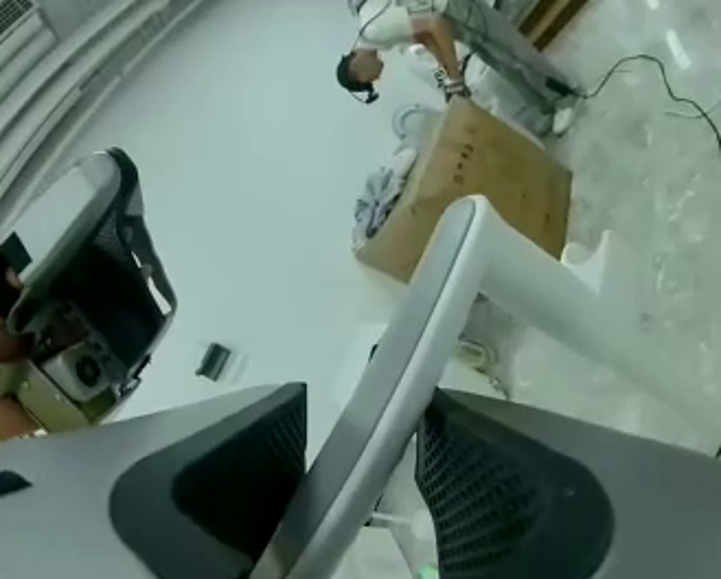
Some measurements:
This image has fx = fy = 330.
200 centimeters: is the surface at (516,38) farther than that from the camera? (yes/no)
No.
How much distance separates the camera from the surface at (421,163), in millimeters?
1224 millimeters.
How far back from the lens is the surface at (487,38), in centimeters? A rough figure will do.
118 centimeters.
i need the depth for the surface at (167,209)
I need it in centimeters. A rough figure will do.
161 centimeters.
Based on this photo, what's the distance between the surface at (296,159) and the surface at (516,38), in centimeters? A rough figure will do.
134 centimeters.
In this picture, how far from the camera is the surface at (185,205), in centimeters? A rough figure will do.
164 centimeters.
